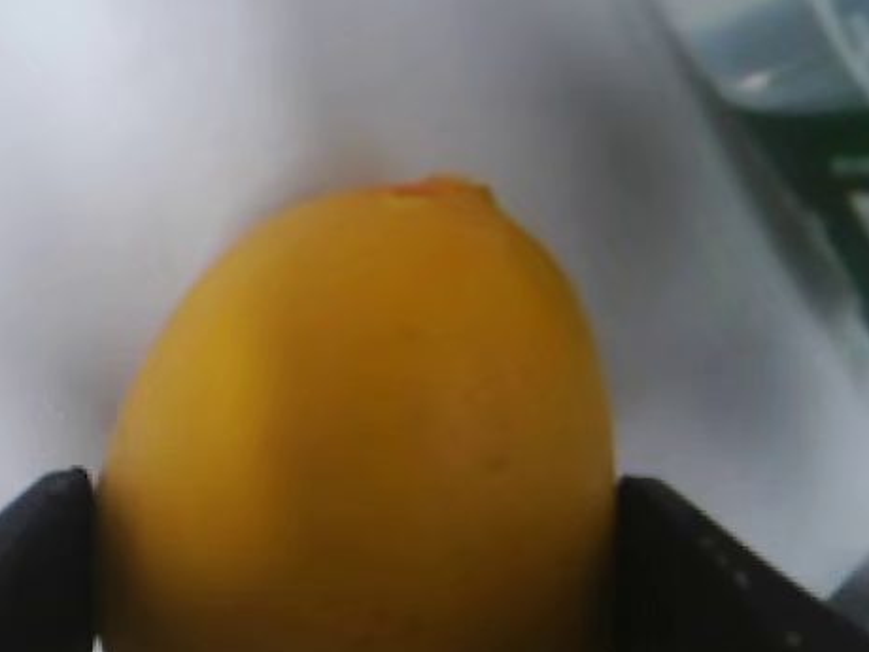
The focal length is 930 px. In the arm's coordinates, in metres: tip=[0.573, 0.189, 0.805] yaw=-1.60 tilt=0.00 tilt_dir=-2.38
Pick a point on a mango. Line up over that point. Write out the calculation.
Mango: at (357, 501)
Going straight down, the gripper lands at: (349, 570)
Gap right in the picture ≈ 0.000 m
Gap up in the picture ≈ 0.024 m
Picture right, in the arm's axes = (cos(yaw), sin(yaw)) = (cos(-1.60), sin(-1.60)) = (-0.029, -1.000)
Picture up, in the arm's axes = (-sin(yaw), cos(yaw)) = (1.000, -0.029)
Move = gap right × picture right + gap up × picture up = 0.000 × (-0.029, -1.000) + 0.024 × (1.000, -0.029) = (0.024, -0.001) m
Target = tip + move = (0.573, 0.189) + (0.024, -0.001) = (0.597, 0.188) m
Distance to move = √(0.024² + (-0.001)²) = 0.024 m
Lined up to begin with (within 0.02 m)? 0.024 ≥ 0.02, so no
